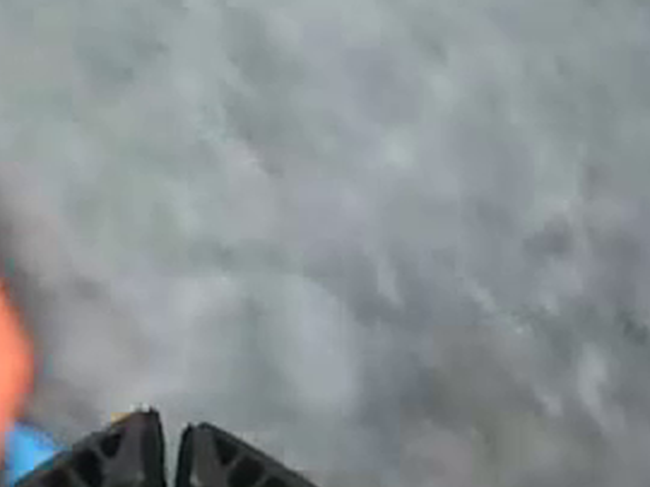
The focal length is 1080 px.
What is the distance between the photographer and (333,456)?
188 mm

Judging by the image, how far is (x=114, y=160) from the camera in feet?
0.628

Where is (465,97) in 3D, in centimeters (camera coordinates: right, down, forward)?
(2.6, -2.7, 20.2)

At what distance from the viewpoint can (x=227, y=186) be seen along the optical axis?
193mm

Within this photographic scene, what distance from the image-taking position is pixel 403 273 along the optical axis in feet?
0.640

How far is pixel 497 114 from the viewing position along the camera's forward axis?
0.665 ft

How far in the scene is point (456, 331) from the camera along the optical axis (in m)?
0.195

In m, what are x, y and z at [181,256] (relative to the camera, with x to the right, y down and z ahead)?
(-0.025, 0.002, 0.190)

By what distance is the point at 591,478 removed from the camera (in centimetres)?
19.4

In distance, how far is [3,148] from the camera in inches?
7.43

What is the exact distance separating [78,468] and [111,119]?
0.283 feet

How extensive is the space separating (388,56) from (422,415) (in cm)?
6.6

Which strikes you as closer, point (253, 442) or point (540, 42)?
point (253, 442)

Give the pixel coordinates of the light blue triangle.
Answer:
(30,459)

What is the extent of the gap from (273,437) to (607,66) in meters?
0.093

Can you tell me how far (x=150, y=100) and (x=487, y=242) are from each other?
0.216 ft
